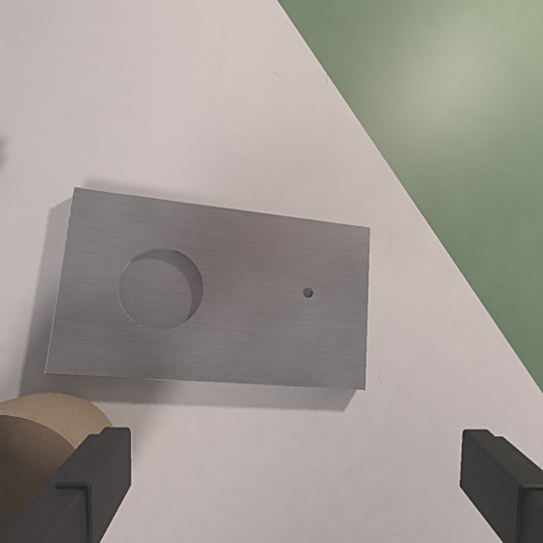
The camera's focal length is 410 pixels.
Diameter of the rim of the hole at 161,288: 40 millimeters
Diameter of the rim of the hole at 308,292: 6 millimeters
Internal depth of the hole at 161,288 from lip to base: 5 millimeters
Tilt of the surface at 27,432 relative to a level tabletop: 0 degrees
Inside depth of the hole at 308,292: 4 millimeters
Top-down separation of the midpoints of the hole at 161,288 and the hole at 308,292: 74 millimeters
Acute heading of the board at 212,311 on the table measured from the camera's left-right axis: 4 degrees
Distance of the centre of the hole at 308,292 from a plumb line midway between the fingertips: 66 millimeters
